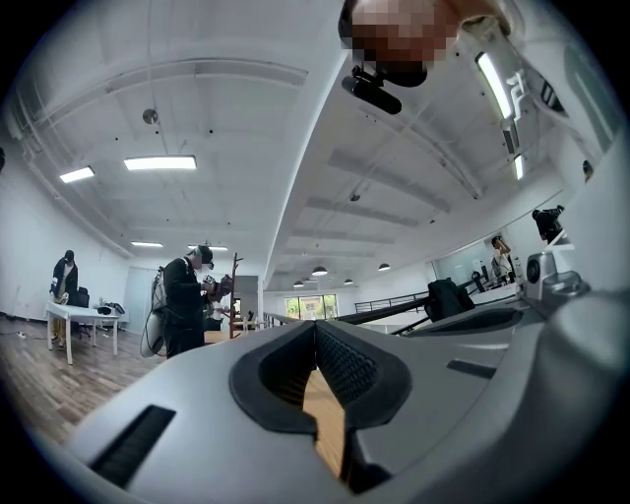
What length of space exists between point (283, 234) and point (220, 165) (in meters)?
1.766

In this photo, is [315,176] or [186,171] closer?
[315,176]

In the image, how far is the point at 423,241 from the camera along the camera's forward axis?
18.022 feet

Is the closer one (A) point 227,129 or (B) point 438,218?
(A) point 227,129

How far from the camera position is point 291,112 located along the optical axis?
5.292 feet

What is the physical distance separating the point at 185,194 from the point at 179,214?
87.3cm

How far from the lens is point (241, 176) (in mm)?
2512

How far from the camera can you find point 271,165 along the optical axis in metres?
2.419

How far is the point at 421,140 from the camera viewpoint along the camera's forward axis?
70.02 inches

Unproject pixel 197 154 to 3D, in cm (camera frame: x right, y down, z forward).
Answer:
(-194.6, -160.3, 184.3)

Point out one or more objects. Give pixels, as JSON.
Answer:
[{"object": "person", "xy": [184, 295]}]

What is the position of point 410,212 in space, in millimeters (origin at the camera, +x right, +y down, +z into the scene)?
(3233, -1270, 4394)

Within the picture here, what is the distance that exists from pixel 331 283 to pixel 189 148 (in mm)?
6551

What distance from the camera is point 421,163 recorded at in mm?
2539

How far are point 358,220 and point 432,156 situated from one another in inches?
103.81

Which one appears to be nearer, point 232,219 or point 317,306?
point 232,219

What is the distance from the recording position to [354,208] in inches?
158.21

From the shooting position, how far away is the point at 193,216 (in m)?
3.230
